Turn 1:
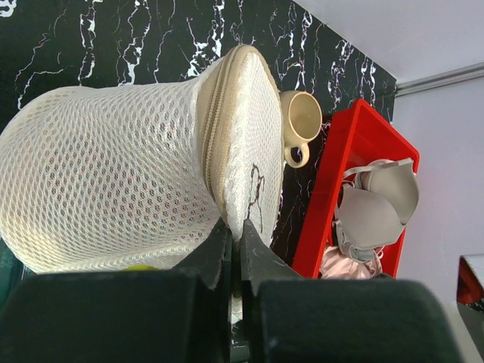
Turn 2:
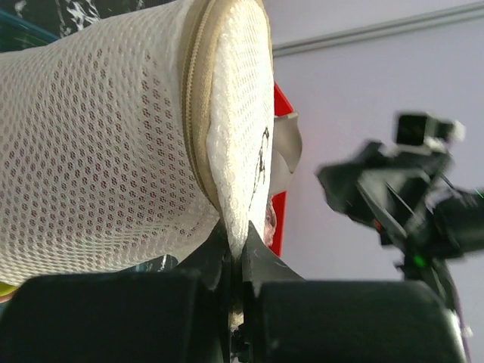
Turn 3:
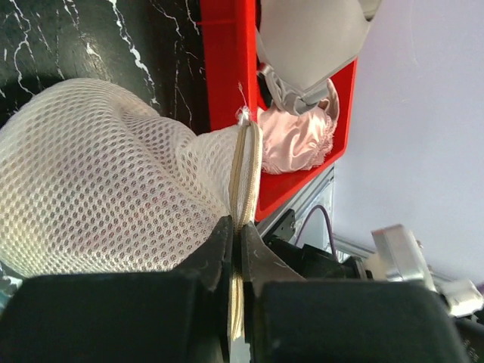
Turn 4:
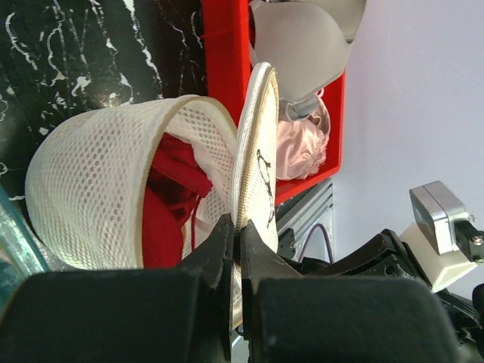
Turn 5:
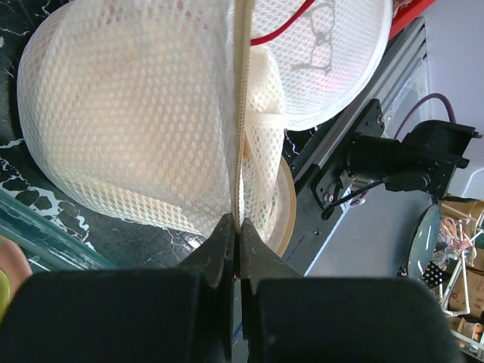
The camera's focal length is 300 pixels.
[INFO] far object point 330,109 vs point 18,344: point 330,109
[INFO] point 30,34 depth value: 17.9 cm
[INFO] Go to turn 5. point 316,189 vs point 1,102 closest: point 1,102
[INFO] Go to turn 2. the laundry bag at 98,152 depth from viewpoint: 14.2 cm
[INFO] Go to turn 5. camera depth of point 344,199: 44.7 cm
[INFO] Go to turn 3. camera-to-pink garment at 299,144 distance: 43.6 cm
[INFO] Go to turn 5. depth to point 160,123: 16.0 cm
